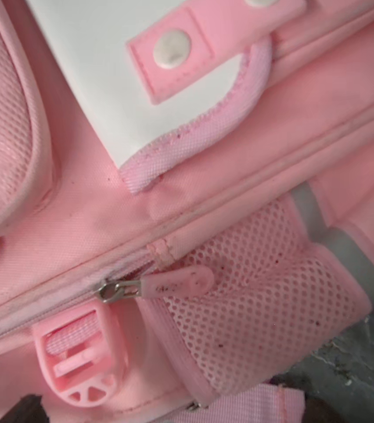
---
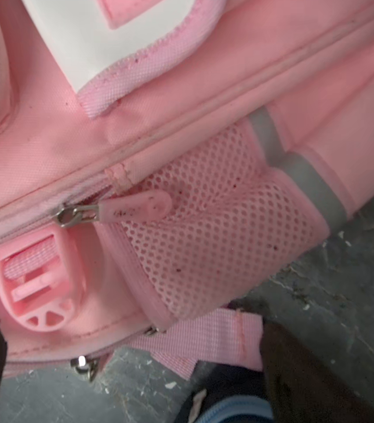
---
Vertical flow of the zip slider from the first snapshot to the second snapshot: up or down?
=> up
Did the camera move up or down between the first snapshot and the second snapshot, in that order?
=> down
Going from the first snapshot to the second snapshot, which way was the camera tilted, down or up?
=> down
